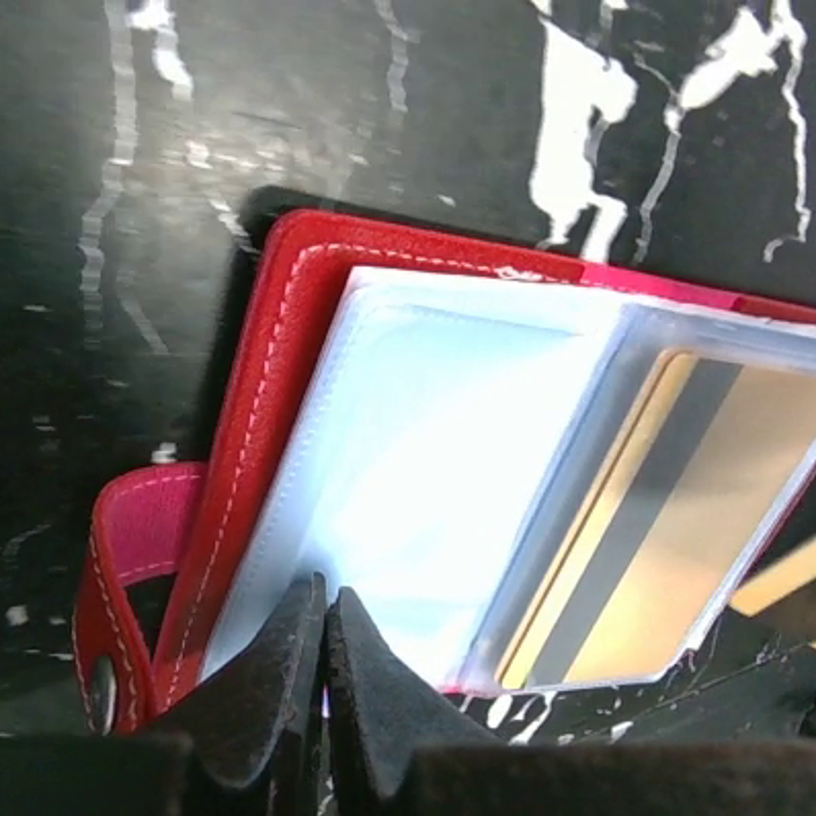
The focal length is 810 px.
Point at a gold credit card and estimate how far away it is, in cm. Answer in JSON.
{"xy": [718, 431], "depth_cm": 16.4}
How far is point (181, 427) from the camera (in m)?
0.12
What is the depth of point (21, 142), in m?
0.09
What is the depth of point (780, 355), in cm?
16.1
